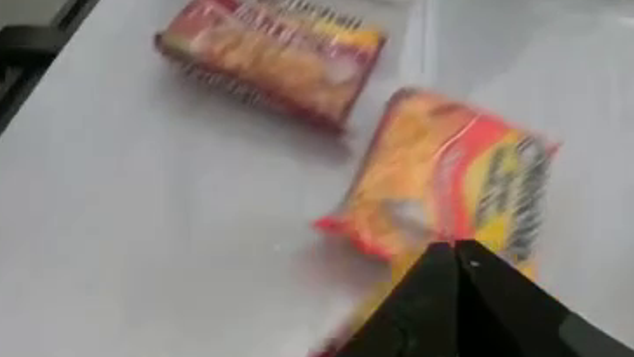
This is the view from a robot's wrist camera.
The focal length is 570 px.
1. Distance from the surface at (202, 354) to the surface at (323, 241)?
Looks like 8.7 cm.
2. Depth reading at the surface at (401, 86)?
Roughly 41.3 cm.
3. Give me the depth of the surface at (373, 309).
Somewhere near 29.6 cm.
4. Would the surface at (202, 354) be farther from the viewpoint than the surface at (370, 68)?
no
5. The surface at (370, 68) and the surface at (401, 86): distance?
Around 3.7 cm.
